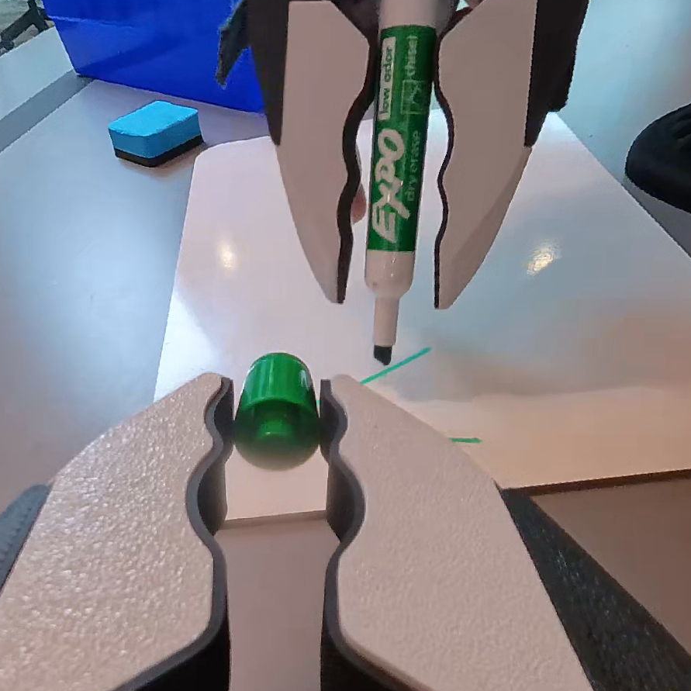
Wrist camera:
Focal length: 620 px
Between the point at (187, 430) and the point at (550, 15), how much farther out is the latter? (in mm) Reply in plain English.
Looks like 93 millimeters.

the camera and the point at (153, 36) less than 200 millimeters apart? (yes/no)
no

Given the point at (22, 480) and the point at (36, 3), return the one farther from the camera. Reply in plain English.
It's the point at (36, 3).

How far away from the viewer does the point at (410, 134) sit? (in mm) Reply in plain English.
Depth: 207 millimeters.

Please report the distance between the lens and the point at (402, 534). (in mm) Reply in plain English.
Roughly 85 millimeters from the viewpoint.

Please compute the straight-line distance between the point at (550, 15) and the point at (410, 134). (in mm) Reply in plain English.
That's roughly 47 millimeters.

